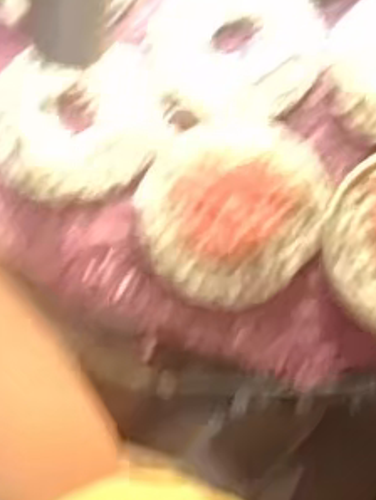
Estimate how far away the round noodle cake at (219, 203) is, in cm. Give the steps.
Endpoints: (131, 201), (330, 200)
Actual size: about 8.6 cm
Apparent size = sqrt((330 - 131)^2 + (201 - 200)^2) = 199 px
Focal length: about 980 px
Distance from the camera = focal length * actual size / apparent size = 980 * 8.6 / 199 = 42.4 cm
